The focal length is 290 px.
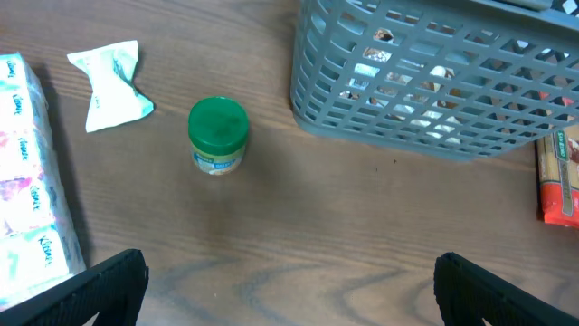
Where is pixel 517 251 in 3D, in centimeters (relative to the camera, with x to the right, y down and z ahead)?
(34.6, 13.4, 44.3)

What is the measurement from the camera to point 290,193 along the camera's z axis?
39.7 centimetres

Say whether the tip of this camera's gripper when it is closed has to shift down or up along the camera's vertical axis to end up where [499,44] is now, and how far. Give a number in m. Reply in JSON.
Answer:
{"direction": "up", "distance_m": 0.134}

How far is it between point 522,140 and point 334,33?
0.326 meters

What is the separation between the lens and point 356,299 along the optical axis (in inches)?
14.09

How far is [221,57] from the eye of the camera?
1.539 ft

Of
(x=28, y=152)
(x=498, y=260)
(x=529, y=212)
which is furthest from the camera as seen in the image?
(x=529, y=212)

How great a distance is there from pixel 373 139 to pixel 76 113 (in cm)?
40.6

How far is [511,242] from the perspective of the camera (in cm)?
44.8

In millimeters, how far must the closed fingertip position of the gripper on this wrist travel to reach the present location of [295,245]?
281

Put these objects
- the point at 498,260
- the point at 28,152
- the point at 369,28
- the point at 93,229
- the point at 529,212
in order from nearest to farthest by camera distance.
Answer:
the point at 369,28
the point at 28,152
the point at 93,229
the point at 498,260
the point at 529,212

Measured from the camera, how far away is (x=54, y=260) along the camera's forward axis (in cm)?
25.9

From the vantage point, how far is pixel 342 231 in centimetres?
39.1

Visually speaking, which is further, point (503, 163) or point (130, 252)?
point (503, 163)

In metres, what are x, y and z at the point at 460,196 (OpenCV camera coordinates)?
(0.267, 0.051, 0.462)

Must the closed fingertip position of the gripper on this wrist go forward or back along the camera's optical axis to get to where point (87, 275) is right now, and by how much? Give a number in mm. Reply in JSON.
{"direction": "back", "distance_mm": 22}

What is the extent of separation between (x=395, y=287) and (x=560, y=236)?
324 mm

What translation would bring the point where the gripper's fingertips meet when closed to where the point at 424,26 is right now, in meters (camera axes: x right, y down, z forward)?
(0.110, -0.145, 0.143)

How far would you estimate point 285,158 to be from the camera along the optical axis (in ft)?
1.370

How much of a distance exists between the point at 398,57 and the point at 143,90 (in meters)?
0.338

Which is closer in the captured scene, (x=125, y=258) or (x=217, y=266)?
(x=125, y=258)

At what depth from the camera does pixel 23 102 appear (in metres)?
0.312

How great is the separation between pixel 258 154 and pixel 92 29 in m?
0.315

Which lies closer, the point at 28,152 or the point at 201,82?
the point at 28,152

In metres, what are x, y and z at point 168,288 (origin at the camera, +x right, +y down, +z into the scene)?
(-0.133, 0.135, 0.316)

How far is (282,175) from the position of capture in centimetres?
40.5

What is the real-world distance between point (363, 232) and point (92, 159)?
35.5 cm
